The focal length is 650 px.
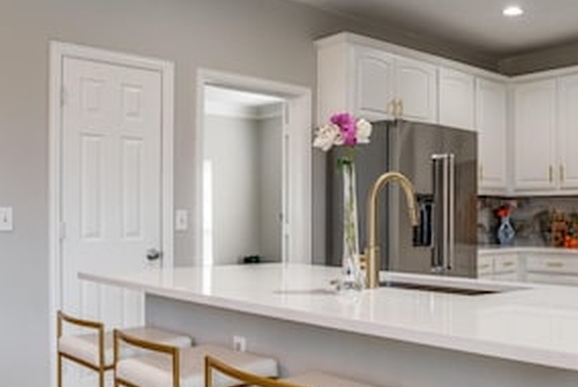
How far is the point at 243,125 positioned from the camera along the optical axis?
827 centimetres

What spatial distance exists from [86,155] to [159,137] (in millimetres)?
468

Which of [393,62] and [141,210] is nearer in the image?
[141,210]

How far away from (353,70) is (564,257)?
2.31 meters

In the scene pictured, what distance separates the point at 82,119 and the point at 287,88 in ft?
4.85

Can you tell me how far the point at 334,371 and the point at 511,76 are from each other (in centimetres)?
509

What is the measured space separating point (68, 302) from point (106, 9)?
1.69 metres

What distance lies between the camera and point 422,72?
5139 millimetres

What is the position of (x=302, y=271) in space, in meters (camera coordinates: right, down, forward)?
(0.07, 0.35, 2.86)

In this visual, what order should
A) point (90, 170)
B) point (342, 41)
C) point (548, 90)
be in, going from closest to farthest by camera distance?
point (90, 170) < point (342, 41) < point (548, 90)

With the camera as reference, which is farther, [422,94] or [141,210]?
[422,94]

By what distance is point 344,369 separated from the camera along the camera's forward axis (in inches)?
78.5

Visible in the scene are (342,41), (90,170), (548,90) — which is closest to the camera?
(90,170)

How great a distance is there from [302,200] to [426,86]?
1.41 metres

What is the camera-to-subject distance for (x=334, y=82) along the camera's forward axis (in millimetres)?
4718

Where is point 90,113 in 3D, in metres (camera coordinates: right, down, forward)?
(-1.12, -0.45, 3.83)

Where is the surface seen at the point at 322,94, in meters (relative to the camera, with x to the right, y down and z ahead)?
(0.26, -0.71, 4.81)

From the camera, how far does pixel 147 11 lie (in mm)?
4065

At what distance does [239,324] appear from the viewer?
8.10 feet

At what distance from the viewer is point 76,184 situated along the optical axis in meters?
3.77

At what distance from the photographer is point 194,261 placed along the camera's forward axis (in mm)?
4207

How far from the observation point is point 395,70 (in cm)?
494
